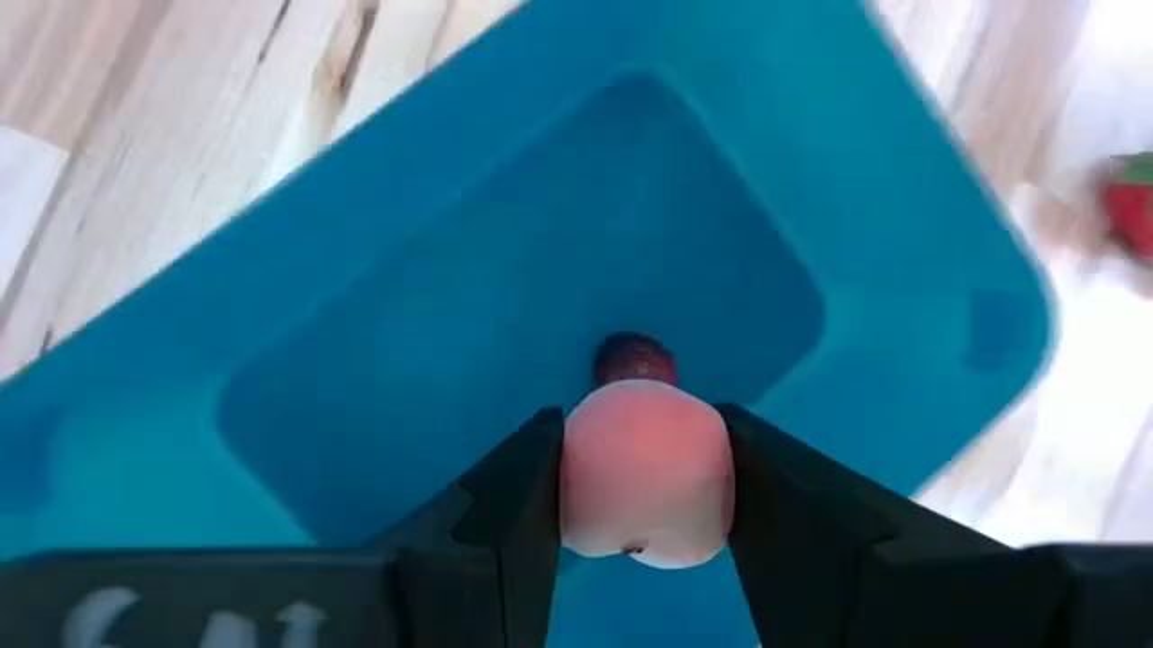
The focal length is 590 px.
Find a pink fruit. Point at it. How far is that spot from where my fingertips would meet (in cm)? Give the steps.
Where the fingertips would meet: at (636, 431), depth ≈ 11.0 cm
Pink fruit: at (645, 459), depth ≈ 8.9 cm
Forward = object depth - fingertip depth = 8.9 - 11.0 = -2.1 cm
Right of the fingertips ≈ 0.0 cm
Down from the fingertips ≈ 0.1 cm
Distance = √(forward² + right² + down²) = √((-2.1)² + 0.0² + 0.1²) = 2.1 cm
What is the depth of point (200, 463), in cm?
14.8
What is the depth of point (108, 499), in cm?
11.7
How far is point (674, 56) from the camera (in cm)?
16.8
